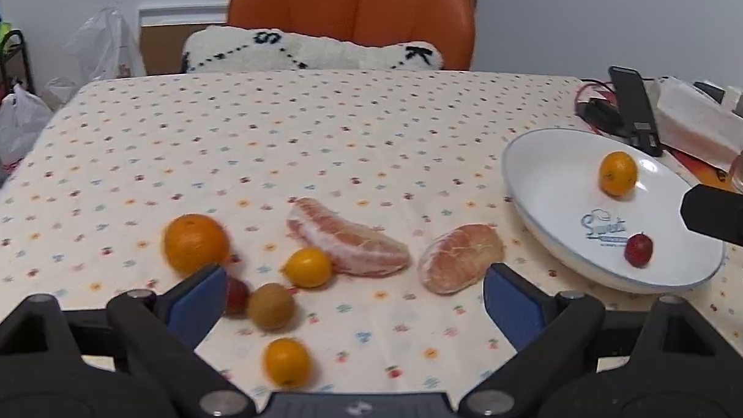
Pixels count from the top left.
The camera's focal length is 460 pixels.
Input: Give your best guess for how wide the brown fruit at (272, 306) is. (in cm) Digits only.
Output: 2.5
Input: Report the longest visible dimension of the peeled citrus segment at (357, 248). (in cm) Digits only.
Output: 8.1
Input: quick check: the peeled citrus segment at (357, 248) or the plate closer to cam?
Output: peeled citrus segment
